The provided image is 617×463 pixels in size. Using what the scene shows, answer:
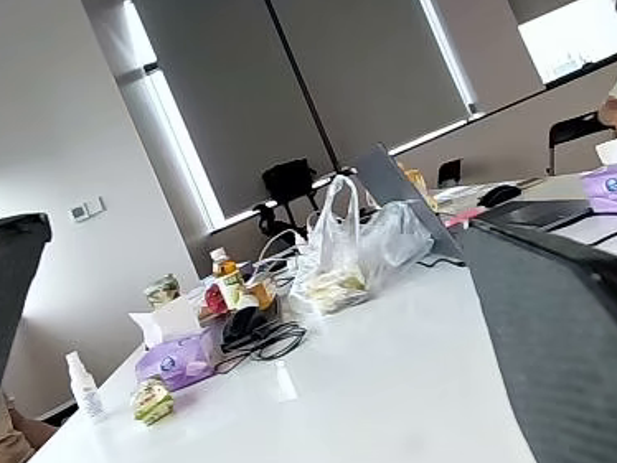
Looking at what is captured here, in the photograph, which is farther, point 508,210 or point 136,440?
point 508,210

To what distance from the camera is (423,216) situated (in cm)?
90.4

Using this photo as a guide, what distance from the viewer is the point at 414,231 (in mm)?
932

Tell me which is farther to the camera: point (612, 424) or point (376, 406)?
point (376, 406)

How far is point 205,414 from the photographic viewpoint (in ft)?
2.183

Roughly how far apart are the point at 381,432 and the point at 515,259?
0.409 m

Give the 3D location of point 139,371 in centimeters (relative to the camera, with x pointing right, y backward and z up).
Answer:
(-28.0, -81.6, -23.1)

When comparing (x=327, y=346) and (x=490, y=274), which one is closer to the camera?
(x=490, y=274)

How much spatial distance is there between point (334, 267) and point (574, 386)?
83.3 centimetres

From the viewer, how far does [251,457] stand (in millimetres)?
499

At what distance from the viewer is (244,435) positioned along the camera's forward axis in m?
0.550

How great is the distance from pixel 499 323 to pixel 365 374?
519 millimetres

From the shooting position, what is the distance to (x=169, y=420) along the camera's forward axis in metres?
0.688

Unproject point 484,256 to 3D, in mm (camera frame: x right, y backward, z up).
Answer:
(30, -91, -4)

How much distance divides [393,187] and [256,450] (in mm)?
554

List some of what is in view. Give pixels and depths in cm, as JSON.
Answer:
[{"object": "plastic bag", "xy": [350, 247], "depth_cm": 88.3}]

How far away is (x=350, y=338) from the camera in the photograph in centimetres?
72.7

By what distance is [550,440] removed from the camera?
0.076 meters
